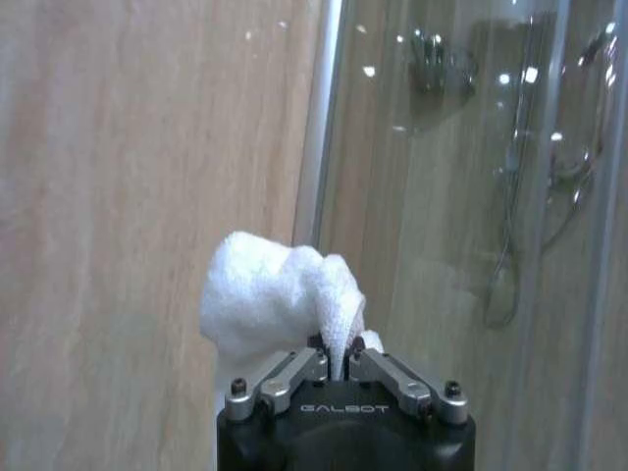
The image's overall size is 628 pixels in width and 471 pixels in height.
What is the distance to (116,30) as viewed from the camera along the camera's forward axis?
285 mm

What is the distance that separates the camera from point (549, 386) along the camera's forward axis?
1.393 feet

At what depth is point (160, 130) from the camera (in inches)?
13.01

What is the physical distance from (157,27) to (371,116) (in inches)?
14.17

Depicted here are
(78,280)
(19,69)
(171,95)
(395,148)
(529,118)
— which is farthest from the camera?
(395,148)

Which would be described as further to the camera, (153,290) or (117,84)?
(153,290)

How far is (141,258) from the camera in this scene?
0.33 m

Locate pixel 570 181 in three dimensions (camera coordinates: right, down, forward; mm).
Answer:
(344, -59, 430)

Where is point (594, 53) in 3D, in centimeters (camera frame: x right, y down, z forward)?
(37.1, -18.6, 42.6)

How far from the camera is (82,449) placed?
0.29 m

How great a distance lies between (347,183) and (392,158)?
0.09 metres

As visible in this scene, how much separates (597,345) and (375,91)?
1.414 feet

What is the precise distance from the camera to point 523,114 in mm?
458

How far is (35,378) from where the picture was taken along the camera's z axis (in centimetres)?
25.8

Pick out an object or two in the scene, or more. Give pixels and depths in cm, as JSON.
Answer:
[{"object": "towel", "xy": [280, 295], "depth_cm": 19.6}]

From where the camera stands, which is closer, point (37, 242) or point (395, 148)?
point (37, 242)

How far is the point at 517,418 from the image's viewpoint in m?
0.44

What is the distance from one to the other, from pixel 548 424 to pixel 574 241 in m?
0.19
